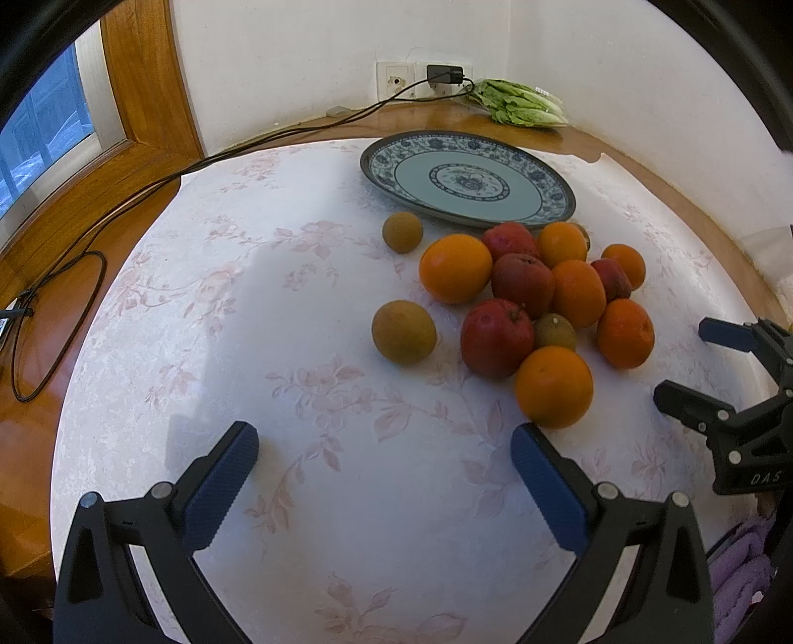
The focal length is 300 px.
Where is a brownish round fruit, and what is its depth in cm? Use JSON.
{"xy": [403, 329], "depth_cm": 11.5}
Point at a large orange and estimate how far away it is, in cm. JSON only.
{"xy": [554, 388], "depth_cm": 9.0}
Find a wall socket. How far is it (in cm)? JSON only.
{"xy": [395, 77], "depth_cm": 41.9}
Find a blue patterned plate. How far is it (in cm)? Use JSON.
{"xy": [472, 180], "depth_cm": 22.3}
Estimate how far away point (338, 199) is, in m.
0.21
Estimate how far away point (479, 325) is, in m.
0.11
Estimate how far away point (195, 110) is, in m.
0.28
